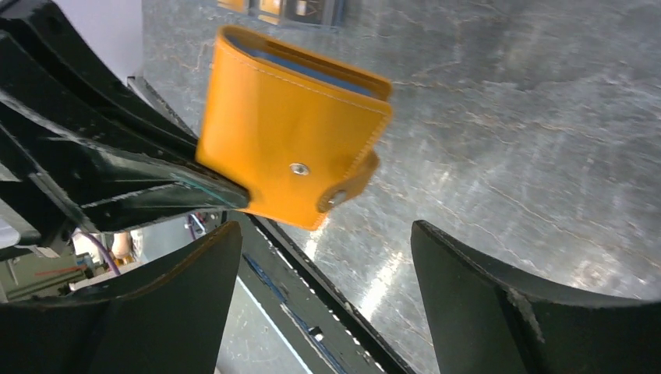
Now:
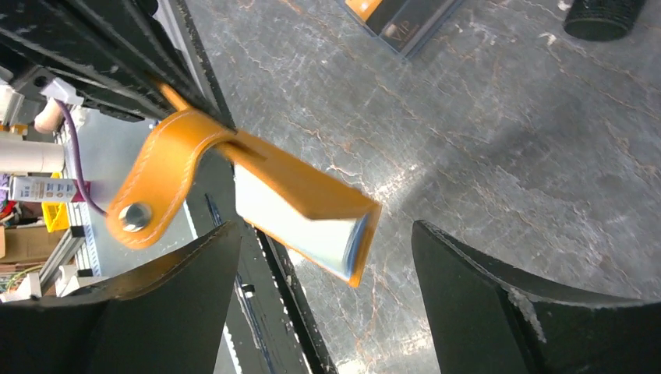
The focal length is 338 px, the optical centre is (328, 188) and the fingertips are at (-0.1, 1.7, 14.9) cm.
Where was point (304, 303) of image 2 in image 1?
[370, 327]
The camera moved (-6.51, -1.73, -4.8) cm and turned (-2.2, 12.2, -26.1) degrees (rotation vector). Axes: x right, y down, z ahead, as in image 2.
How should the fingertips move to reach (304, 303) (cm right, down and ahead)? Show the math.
Same point in image 1: (370, 327)
Lens distortion: small
With the camera's turn undone = (370, 327) rotated by (2.2, -12.2, 26.1) degrees = (237, 303)
Parallax in x = 237 - 304 = -67 px
Pixels from centre = 237 - 328 = -91 px
Depth = (focal length * move right - pixels from centre * move ahead) / parallax = (338 * (-6.51) - (-91) * (-4.8)) / (-67) = (-2200.38 - 436.8) / (-67) = -2637.18 / (-67) = 39.4 cm
Right of the camera = (x - centre x) * depth / focal length = (304 - 328) * 39.4 / 338 = -2.8 cm
Down from the camera = (y - centre y) * depth / focal length = (303 - 188) * 39.4 / 338 = 13.4 cm
From the fingertips = (right, down, depth) - fingertips = (-2.8, 13.4, 39.4) - (-0.1, 1.7, 14.9) = (-2.7, 11.7, 24.5) cm
Between the fingers? no
